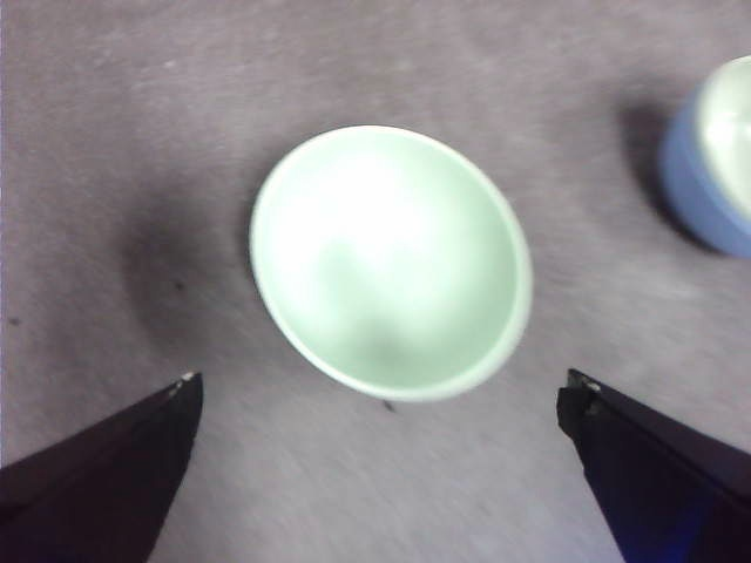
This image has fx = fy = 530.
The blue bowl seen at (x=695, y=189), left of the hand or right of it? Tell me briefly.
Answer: Looks like right.
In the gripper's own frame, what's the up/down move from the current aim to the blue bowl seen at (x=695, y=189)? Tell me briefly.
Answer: About 0.3 inches up.
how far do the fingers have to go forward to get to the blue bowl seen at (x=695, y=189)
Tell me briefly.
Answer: Still 9.0 inches.
